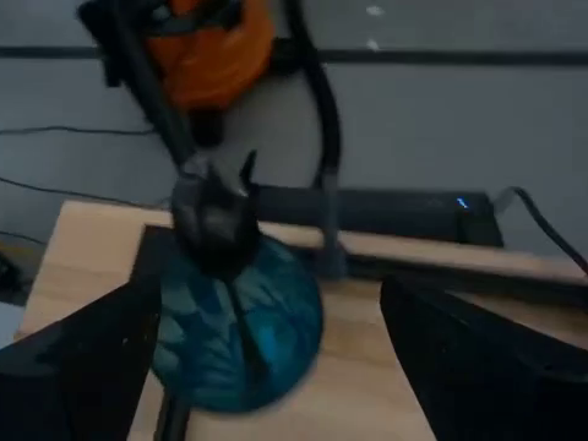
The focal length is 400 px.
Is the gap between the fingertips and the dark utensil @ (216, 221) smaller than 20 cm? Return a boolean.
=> True
